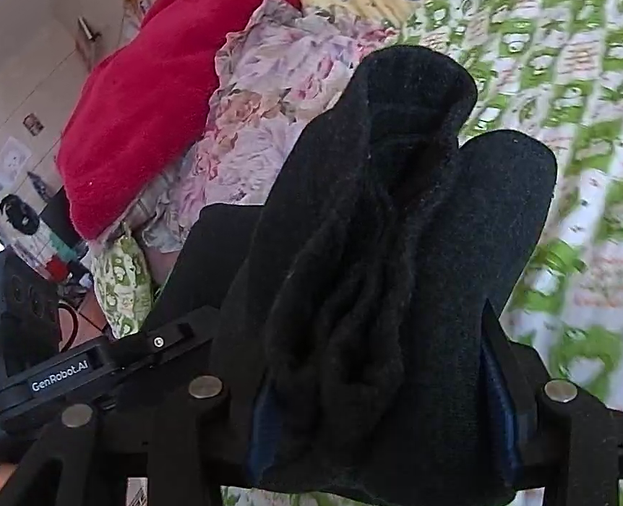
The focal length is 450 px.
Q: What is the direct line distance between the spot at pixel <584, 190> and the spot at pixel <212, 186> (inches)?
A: Roughly 19 in.
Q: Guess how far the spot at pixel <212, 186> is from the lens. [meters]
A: Roughly 0.60 m.
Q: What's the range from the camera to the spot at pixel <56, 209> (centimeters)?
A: Roughly 254 cm.
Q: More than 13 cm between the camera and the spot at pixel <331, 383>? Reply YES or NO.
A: NO.
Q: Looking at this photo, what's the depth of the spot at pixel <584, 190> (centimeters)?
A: Roughly 23 cm.
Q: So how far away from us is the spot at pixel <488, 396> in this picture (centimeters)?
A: Roughly 9 cm.
